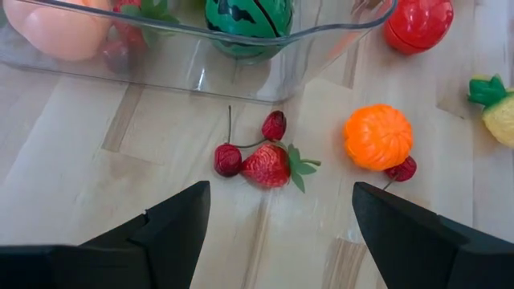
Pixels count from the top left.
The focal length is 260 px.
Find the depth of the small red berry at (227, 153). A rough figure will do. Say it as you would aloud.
eighteen centimetres
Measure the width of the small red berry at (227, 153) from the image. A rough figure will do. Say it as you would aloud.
two centimetres
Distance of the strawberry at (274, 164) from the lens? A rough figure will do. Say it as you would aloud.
seventeen centimetres
